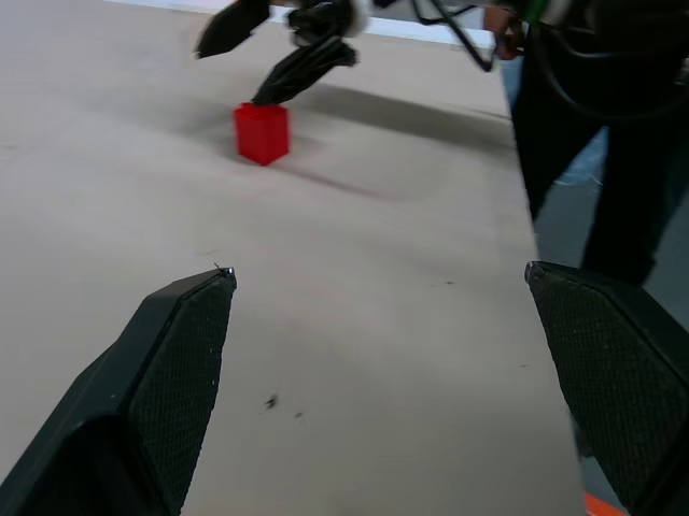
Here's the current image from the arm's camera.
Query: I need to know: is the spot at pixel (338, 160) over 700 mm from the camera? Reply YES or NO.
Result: NO
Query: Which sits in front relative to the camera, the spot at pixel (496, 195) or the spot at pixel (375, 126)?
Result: the spot at pixel (496, 195)
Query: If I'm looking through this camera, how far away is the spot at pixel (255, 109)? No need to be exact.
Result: around 297 mm
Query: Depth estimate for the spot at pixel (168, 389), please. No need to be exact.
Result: around 66 mm
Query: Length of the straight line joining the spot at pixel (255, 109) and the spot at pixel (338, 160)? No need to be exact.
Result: around 72 mm
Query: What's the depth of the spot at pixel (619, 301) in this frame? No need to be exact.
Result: around 72 mm
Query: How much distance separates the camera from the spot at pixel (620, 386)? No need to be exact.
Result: around 68 mm
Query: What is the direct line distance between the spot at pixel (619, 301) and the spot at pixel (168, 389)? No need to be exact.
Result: around 76 mm
